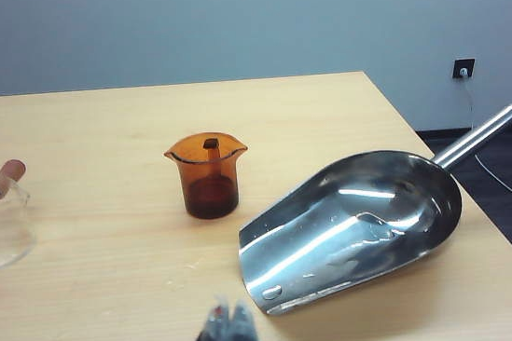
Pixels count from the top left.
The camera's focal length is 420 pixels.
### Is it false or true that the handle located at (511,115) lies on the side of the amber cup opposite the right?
False.

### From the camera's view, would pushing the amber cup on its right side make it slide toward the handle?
No.

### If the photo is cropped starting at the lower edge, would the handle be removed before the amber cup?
No.

